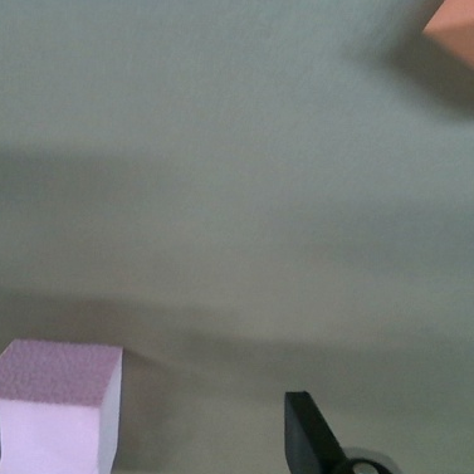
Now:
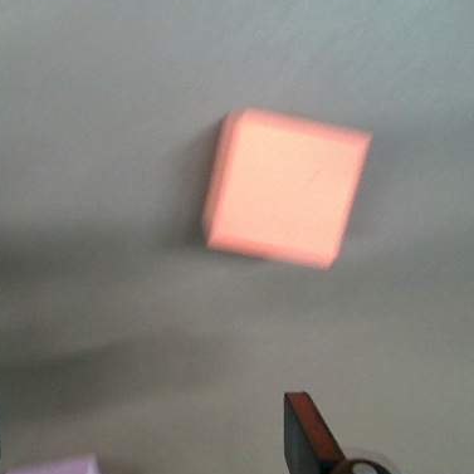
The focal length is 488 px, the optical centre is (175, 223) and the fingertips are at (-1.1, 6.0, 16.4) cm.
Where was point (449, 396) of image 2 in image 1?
out of view
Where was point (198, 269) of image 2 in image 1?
[388, 116]
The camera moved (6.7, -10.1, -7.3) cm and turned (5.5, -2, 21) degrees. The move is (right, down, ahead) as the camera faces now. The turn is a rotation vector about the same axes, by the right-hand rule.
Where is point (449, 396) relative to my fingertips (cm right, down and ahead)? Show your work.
Match in image 1: out of view, so can't triangulate
Depth by eye ≈ 30.3 cm
Right of the camera ≈ 17.2 cm
Down from the camera ≈ 10.9 cm
From the fingertips = (right, down, depth) - fingertips = (17.2, 10.9, 30.3) - (-1.1, 6.0, 16.4) = (18.3, 4.9, 13.9) cm
Between the fingers? no
